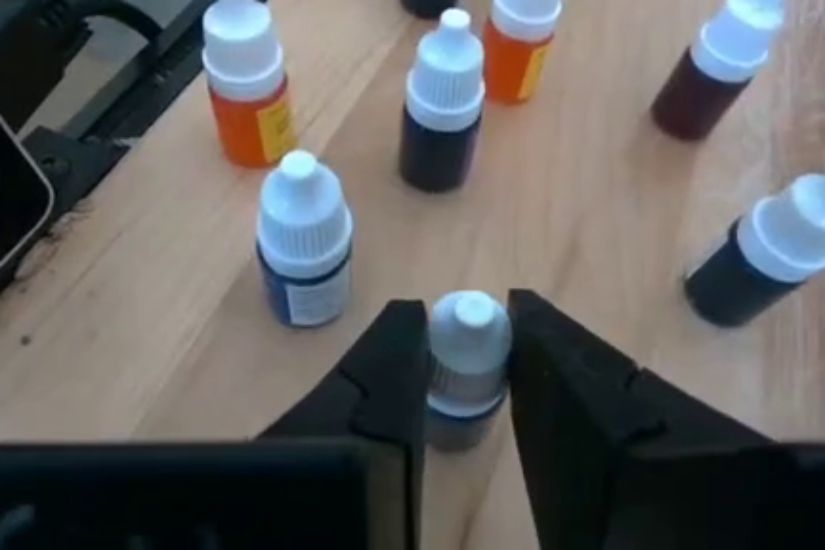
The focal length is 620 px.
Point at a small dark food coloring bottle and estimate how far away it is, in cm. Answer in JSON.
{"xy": [785, 241], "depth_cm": 12.2}
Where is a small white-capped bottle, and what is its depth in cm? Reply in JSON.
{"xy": [518, 33], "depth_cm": 15.9}
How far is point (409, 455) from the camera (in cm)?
6.2
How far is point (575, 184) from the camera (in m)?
0.17
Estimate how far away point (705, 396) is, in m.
0.14
